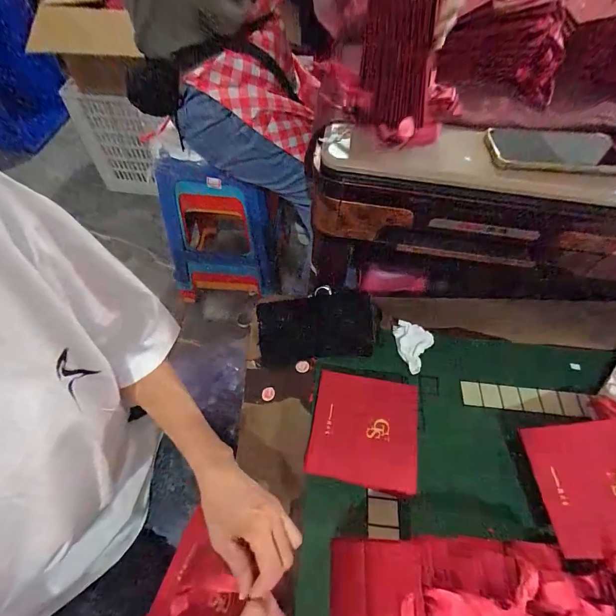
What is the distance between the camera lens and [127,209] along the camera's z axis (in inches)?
57.98

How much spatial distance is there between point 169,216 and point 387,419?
83.0 cm

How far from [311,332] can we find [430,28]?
1.401ft

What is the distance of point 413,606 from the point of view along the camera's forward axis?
304 millimetres

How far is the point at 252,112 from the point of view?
2.076 ft

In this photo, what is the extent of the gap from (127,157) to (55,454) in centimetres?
140.1

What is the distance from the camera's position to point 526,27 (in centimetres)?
47.8

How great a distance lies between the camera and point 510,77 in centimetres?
51.5

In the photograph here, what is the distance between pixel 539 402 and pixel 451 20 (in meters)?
0.554

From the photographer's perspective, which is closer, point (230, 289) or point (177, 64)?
point (177, 64)

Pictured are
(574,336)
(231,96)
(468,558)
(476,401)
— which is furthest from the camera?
(231,96)

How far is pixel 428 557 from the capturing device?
33.3 centimetres

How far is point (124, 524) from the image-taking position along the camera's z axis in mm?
441

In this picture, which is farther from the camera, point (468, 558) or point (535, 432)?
point (535, 432)

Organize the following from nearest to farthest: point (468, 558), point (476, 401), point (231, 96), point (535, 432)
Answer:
point (468, 558)
point (535, 432)
point (476, 401)
point (231, 96)

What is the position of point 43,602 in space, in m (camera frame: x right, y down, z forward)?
(-0.301, 0.334, 0.378)

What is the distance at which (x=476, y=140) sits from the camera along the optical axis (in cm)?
43.5

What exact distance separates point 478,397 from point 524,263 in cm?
21.6

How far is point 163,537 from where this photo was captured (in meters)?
0.503

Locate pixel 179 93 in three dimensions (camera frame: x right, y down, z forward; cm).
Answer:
(-25.5, -42.5, 66.0)

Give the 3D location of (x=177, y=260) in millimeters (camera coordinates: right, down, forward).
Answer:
(-425, -155, 1083)

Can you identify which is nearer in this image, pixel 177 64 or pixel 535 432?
pixel 535 432

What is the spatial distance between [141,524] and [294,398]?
0.904 feet
